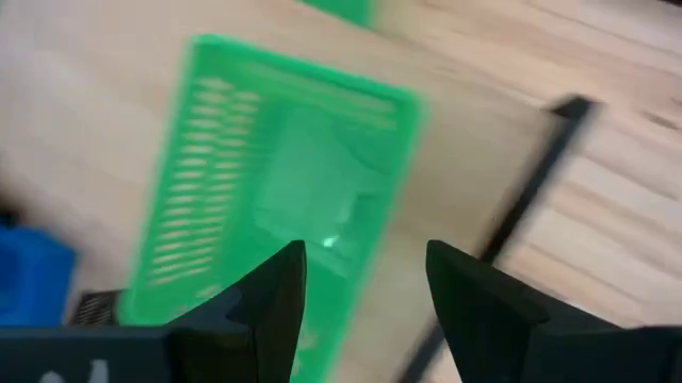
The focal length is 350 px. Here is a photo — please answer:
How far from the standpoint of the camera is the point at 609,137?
0.296 m

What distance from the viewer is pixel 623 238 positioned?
0.296 metres

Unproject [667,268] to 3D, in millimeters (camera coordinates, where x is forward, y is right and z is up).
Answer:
(288, 277, -63)

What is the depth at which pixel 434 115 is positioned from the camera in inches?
7.76

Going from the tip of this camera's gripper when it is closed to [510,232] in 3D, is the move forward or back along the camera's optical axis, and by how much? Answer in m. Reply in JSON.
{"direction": "forward", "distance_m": 0.041}

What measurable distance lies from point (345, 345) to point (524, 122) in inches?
6.39

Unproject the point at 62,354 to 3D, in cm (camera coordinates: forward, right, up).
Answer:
(3.4, -2.8, -1.6)

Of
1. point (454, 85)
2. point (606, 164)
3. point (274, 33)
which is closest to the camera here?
point (454, 85)

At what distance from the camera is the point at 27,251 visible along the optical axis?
430 millimetres

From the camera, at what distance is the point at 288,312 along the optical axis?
7.9 centimetres

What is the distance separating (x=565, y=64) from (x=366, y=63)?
0.208 meters

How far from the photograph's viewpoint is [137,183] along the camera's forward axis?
0.430 m

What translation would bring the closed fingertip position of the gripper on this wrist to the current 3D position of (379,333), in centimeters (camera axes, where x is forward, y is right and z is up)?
(9.2, 1.3, -6.3)

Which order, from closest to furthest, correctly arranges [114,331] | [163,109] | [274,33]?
[114,331], [274,33], [163,109]

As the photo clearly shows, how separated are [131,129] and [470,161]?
417 millimetres

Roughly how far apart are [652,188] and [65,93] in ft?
2.201

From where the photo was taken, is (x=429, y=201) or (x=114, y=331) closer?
(x=114, y=331)

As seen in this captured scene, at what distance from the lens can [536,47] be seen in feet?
1.012

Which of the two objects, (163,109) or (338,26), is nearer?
(338,26)

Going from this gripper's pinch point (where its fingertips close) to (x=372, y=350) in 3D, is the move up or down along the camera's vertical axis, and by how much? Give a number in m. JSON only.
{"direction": "down", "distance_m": 0.073}

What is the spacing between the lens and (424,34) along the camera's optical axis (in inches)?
13.07

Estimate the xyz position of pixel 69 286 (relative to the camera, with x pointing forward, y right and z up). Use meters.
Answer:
(0.468, -0.372, -0.127)

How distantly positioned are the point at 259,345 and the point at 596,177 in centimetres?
34.2

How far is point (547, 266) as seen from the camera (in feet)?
1.026

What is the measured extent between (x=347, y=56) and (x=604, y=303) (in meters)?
0.306

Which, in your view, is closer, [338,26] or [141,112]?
[338,26]

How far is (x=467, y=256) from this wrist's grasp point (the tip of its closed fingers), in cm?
3.0
